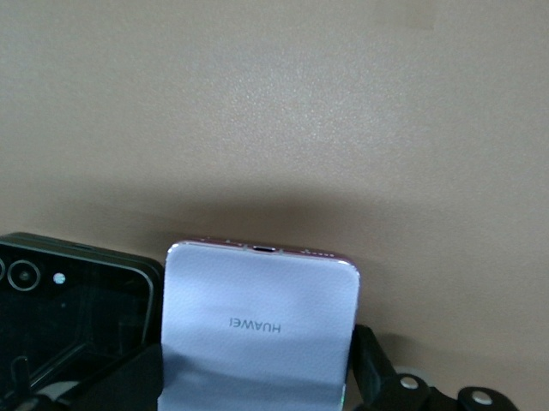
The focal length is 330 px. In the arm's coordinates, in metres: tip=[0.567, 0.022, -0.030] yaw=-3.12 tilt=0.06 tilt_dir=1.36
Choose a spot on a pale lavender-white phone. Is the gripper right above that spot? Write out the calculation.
Pale lavender-white phone: at (262, 321)
Going straight down, the gripper lands at: (256, 334)
Gap right in the picture ~ 0.006 m
Gap up in the picture ~ 0.026 m
Picture right, in the arm's axes = (cos(yaw), sin(yaw)) = (cos(-3.12), sin(-3.12)) = (-1.000, -0.022)
Picture up, in the arm's axes = (-sin(yaw), cos(yaw)) = (0.022, -1.000)
Move = gap right * picture right + gap up * picture up = 0.006 * (-1.000, -0.022) + 0.026 * (0.022, -1.000) = (-0.005, -0.026) m
Goal = tip + move = (0.567, 0.022) + (-0.005, -0.026) = (0.562, -0.004) m
Distance to move = sqrt((-0.005)**2 + (-0.026)**2) = 0.026 m
Lined up (within 0.02 m)? 0.026 >= 0.02, so no
